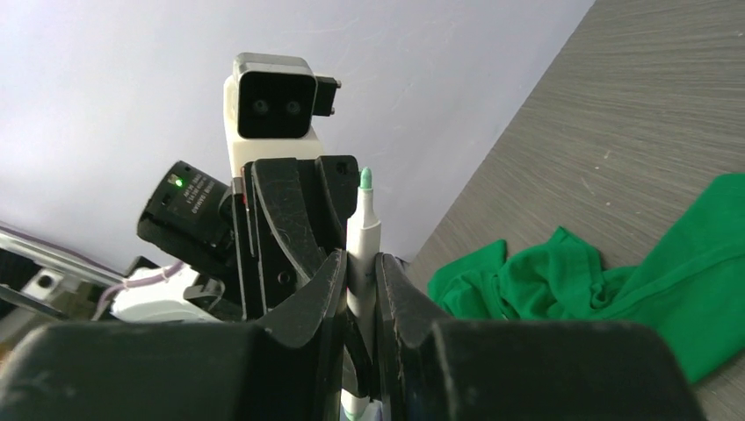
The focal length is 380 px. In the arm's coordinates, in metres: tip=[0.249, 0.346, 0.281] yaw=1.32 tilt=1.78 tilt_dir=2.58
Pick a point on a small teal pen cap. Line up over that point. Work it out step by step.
Small teal pen cap: pixel (365, 175)
Going straight down, the gripper lands: below the image
Gap right in the image ≈ 0.030 m
Gap up in the image ≈ 0.004 m
Image right, in the arm's axes = (cos(yaw), sin(yaw)) = (cos(1.32), sin(1.32)) = (0.248, 0.969)
Image up, in the arm's axes = (-sin(yaw), cos(yaw)) = (-0.969, 0.248)
Move = gap right × image right + gap up × image up = 0.030 × (0.248, 0.969) + 0.004 × (-0.969, 0.248) = (0.004, 0.030) m
New position = tip + move = (0.249, 0.346) + (0.004, 0.030) = (0.253, 0.376) m
Length of the move = √(0.004² + 0.030²) = 0.030 m
Already lined up (within 0.02 m)? 0.030 ≥ 0.02, so no
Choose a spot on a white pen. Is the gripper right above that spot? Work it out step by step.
White pen: pixel (363, 224)
Going straight down, the gripper lands: below the image
Gap right in the image ≈ 0.017 m
Gap up in the image ≈ -0.004 m
Image right, in the arm's axes = (cos(yaw), sin(yaw)) = (cos(1.32), sin(1.32)) = (0.248, 0.969)
Image up, in the arm's axes = (-sin(yaw), cos(yaw)) = (-0.969, 0.248)
Move = gap right × image right + gap up × image up = 0.017 × (0.248, 0.969) + (-0.004) × (-0.969, 0.248) = (0.008, 0.015) m
New position = tip + move = (0.249, 0.346) + (0.008, 0.015) = (0.257, 0.361) m
Length of the move = √(0.008² + 0.015²) = 0.017 m
Lined up (within 0.02 m)? 0.017 < 0.02, so yes
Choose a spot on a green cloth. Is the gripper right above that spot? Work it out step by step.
Green cloth: pixel (678, 294)
Going straight down, the gripper lands: below the image
Gap right in the image ≈ 0.052 m
Gap up in the image ≈ 0.090 m
Image right, in the arm's axes = (cos(yaw), sin(yaw)) = (cos(1.32), sin(1.32)) = (0.248, 0.969)
Image up, in the arm's axes = (-sin(yaw), cos(yaw)) = (-0.969, 0.248)
Move = gap right × image right + gap up × image up = 0.052 × (0.248, 0.969) + 0.090 × (-0.969, 0.248) = (-0.074, 0.073) m
New position = tip + move = (0.249, 0.346) + (-0.074, 0.073) = (0.175, 0.419) m
Length of the move = √((-0.074)² + 0.073²) = 0.104 m
Lined up (within 0.02 m)? 0.104 ≥ 0.02, so no
